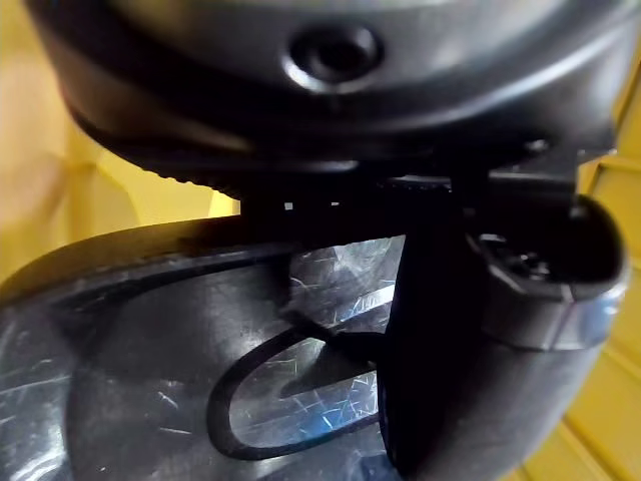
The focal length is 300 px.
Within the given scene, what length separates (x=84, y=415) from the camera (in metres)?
0.071

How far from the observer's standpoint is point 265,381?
3.57 inches

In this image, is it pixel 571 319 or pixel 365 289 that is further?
pixel 365 289

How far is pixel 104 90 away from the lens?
0.154 ft

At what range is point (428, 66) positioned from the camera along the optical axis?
4.2cm

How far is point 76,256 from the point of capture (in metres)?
0.064

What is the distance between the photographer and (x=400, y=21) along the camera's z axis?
0.122ft

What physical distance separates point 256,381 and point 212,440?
2.2cm

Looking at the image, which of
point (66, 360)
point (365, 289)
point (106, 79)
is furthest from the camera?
point (365, 289)

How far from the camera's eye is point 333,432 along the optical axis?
0.110 metres

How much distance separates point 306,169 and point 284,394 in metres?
0.072

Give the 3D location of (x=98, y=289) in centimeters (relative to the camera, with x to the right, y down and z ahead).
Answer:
(-4.8, 0.7, 6.1)

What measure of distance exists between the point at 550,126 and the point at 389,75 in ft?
0.096

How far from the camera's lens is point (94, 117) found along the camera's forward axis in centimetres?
5.3

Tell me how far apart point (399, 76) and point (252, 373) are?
0.082 meters

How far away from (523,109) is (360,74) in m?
0.026

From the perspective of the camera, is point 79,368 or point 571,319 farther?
point 79,368

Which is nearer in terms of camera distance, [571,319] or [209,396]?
[571,319]

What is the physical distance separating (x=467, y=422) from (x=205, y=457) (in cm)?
7.7

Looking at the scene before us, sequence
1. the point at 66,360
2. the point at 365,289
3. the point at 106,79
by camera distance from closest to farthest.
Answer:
1. the point at 106,79
2. the point at 66,360
3. the point at 365,289

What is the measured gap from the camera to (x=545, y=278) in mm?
48

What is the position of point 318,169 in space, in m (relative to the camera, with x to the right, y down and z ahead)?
(-0.003, -0.017, 0.059)

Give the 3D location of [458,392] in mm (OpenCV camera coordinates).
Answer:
(25, 27, 59)
